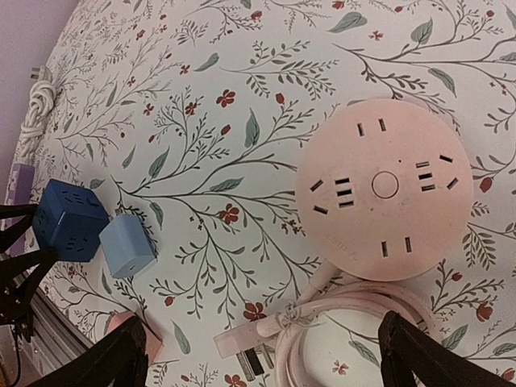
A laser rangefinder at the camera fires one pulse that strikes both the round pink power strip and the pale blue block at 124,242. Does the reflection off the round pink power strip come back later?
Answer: no
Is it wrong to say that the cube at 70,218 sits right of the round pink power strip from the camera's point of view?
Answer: yes
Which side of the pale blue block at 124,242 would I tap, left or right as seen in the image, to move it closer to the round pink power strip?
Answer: left
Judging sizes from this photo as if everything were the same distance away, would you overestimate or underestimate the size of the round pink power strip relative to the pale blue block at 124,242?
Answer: overestimate
